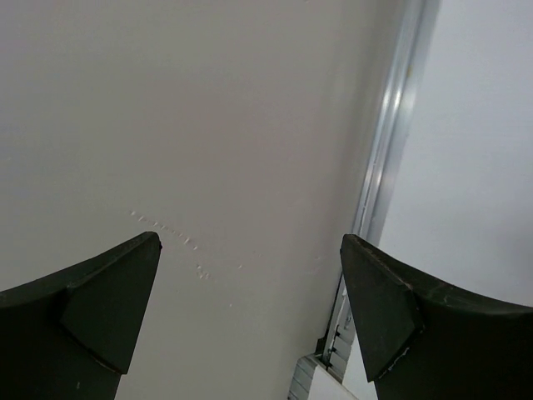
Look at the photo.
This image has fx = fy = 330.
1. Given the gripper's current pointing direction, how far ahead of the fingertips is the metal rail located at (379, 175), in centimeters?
27.2 centimeters
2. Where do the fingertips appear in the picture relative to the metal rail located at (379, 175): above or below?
below
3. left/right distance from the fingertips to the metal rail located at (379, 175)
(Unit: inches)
right: 7.4 inches
